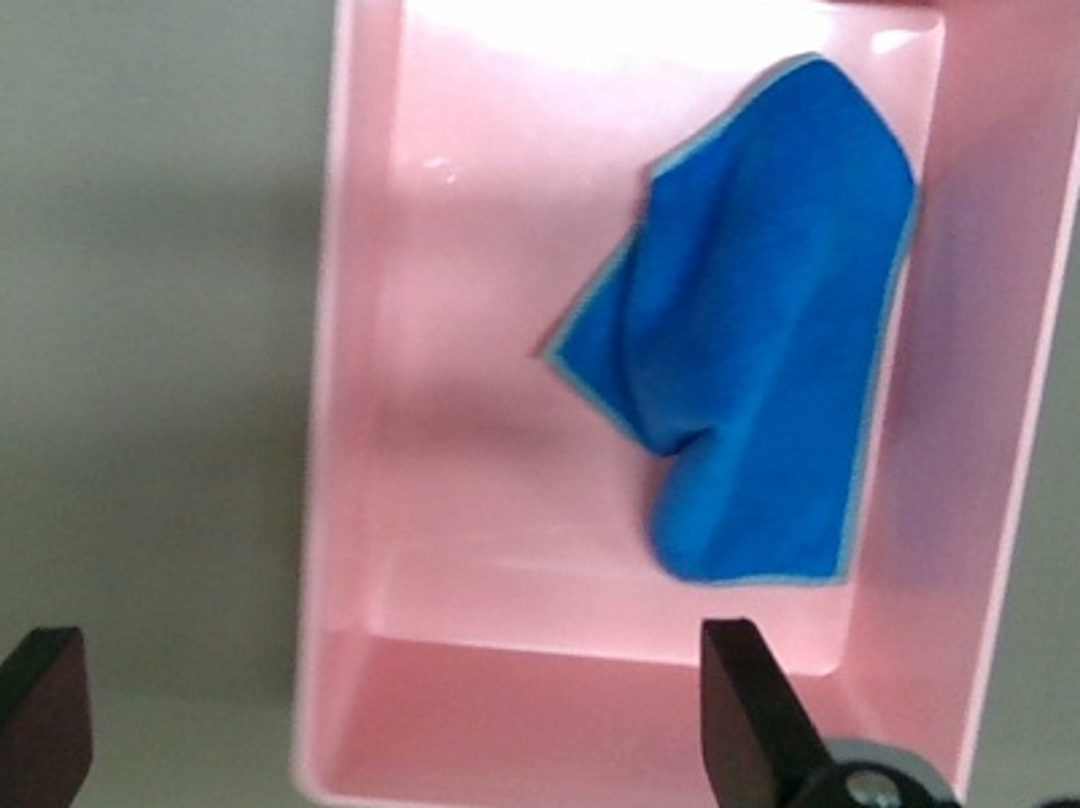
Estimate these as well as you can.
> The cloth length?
0.216 m
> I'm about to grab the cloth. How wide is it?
0.129 m
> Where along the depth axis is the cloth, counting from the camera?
0.384 m
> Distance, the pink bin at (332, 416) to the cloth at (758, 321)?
0.159 m
